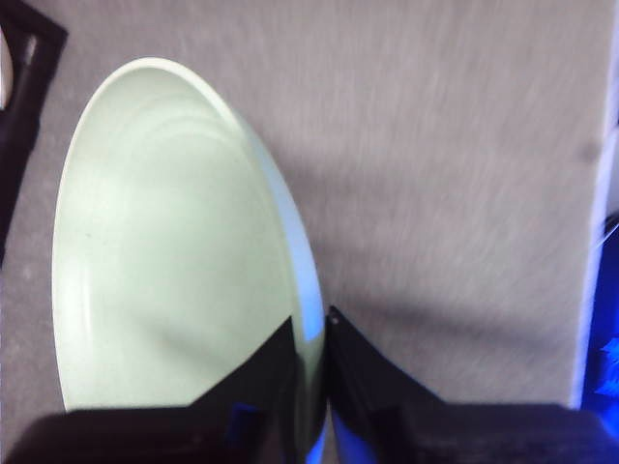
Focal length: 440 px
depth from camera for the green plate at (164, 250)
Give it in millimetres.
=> 196
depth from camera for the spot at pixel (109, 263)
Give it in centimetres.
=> 21.8
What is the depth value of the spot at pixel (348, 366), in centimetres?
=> 9.3
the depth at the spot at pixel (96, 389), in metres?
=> 0.209
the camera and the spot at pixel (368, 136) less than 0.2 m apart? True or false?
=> false
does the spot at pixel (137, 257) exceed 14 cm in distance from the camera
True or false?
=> true
